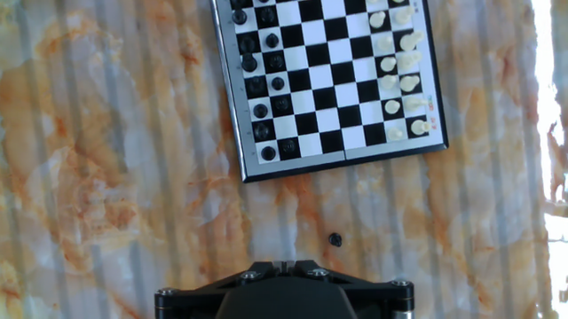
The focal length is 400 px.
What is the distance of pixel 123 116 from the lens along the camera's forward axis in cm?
41.8

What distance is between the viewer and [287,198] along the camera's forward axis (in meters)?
0.43

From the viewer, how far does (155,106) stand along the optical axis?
0.42 meters

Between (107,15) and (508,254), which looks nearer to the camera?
(107,15)

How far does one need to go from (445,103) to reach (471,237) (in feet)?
0.49

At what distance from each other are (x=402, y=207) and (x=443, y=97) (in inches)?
4.97

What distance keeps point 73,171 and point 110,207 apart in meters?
0.05

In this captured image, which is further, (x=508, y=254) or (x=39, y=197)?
(x=508, y=254)

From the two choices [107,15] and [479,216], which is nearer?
[107,15]

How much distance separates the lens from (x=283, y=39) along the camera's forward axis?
406 millimetres

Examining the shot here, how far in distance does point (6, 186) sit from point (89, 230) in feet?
0.31

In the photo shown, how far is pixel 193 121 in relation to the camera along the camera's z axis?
42.2 cm

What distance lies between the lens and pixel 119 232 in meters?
0.42

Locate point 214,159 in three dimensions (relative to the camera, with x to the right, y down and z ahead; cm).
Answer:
(-7.8, -0.6, 42.4)

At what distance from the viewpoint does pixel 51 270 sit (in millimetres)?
421

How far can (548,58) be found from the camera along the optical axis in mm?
436

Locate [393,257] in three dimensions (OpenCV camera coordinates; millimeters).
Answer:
(116, 101, 439)

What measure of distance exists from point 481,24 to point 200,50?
301 mm

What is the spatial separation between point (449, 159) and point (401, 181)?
0.06 metres

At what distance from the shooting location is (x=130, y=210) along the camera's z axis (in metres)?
0.42

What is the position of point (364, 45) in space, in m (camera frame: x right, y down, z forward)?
(0.078, -0.122, 0.410)
